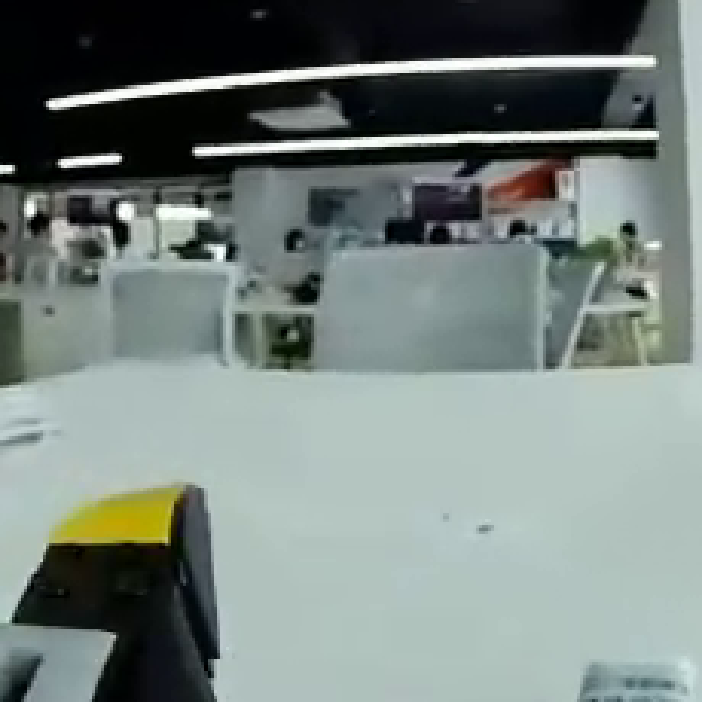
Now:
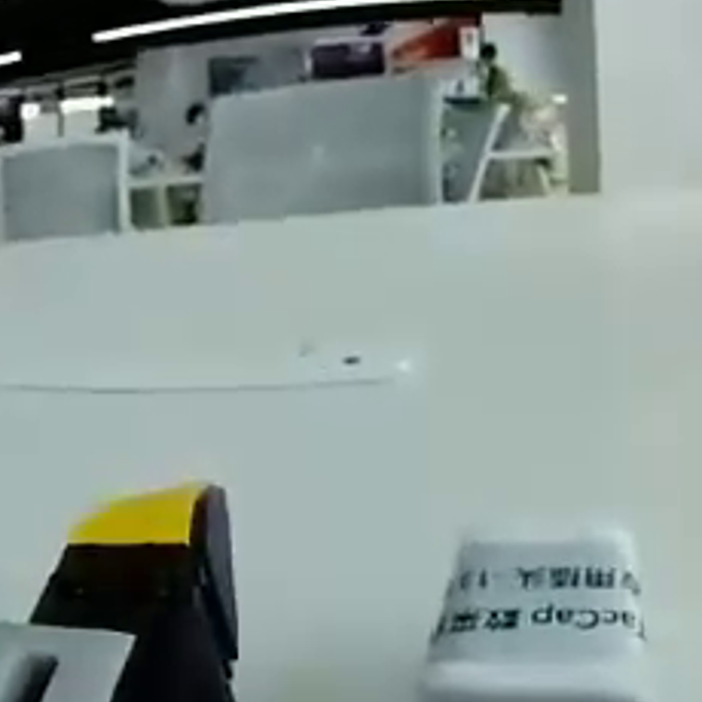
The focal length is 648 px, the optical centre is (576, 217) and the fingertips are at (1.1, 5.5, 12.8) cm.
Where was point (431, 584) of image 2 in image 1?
[565, 685]
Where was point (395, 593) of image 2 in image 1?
[523, 687]
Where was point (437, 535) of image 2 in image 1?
[556, 657]
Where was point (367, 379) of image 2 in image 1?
[488, 541]
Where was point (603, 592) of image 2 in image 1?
[667, 690]
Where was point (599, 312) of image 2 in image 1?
[684, 491]
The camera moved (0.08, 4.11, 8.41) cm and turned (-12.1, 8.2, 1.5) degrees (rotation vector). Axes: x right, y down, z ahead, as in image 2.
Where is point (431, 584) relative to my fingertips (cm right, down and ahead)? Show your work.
In image 1: (565, 685)
Lens distortion: too large to triangulate
Depth by eye ≈ 14.5 cm
Right of the camera ≈ -3.7 cm
Down from the camera ≈ 9.5 cm
From the fingertips = (right, down, depth) − fingertips = (-3.7, 9.5, 14.5) − (1.1, 5.5, 12.8) = (-4.8, 4.0, 1.7) cm
Between the fingers? no
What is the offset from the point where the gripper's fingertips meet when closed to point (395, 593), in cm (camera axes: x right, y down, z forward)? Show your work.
In image 1: (523, 687)
Lens distortion: too large to triangulate
Depth by eye ≈ 14.1 cm
Right of the camera ≈ -4.7 cm
Down from the camera ≈ 9.6 cm
From the fingertips = (right, down, depth) − fingertips = (-4.7, 9.6, 14.1) − (1.1, 5.5, 12.8) = (-5.8, 4.1, 1.3) cm
Between the fingers? no
